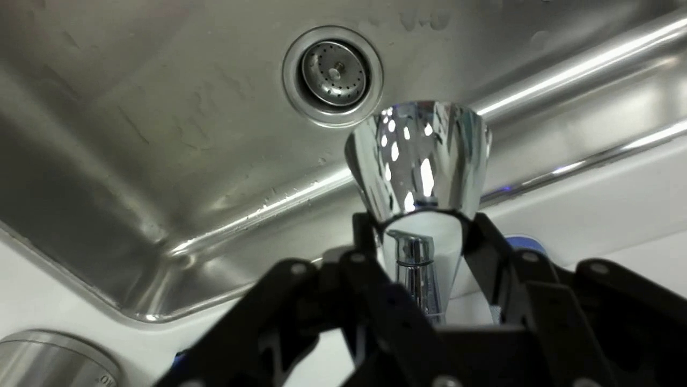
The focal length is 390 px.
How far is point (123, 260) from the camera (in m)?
0.532
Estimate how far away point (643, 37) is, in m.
0.368
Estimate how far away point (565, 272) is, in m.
0.127
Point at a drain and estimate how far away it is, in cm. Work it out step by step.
Location: (333, 65)
Edges: (329, 26), (335, 127)
Span in the image = √((335 - 329)² + (127 - 26)²) = 101 px
Physical span ≈ 11.4 cm
Depth = focal length · physical span / span in the image = 390 · 11.4 / 101 = 44.0 cm
